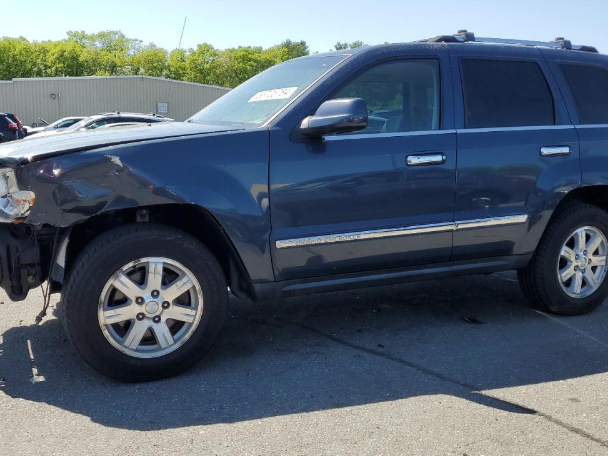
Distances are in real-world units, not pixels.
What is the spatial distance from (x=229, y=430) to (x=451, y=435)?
105 centimetres

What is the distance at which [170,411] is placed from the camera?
3.33 metres

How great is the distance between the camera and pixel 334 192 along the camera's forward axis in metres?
4.03

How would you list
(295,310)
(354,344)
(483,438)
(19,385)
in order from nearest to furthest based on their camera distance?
(483,438), (19,385), (354,344), (295,310)

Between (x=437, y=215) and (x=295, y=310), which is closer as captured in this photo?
(x=437, y=215)

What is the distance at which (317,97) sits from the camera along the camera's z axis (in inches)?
162

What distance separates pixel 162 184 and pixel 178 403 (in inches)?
46.1

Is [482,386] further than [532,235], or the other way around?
[532,235]

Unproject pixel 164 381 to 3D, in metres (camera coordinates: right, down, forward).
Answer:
(-0.78, 0.86, 3.71)

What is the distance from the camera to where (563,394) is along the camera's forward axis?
11.9ft

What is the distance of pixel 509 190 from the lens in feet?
15.0

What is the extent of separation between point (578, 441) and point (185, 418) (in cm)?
186

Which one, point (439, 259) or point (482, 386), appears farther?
point (439, 259)

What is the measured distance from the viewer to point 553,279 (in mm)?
4878

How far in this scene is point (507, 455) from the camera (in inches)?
115

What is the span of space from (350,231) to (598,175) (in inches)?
82.5

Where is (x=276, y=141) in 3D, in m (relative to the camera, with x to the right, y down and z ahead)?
(-0.16, -0.50, 3.92)

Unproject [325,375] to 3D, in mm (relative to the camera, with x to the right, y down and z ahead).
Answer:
(126, 850, 3813)

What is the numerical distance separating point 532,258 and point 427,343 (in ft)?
3.71

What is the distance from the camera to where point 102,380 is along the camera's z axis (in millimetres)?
3717

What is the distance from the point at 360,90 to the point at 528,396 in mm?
2122

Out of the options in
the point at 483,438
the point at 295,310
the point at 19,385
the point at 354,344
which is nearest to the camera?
the point at 483,438

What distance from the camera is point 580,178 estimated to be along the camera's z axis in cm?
484
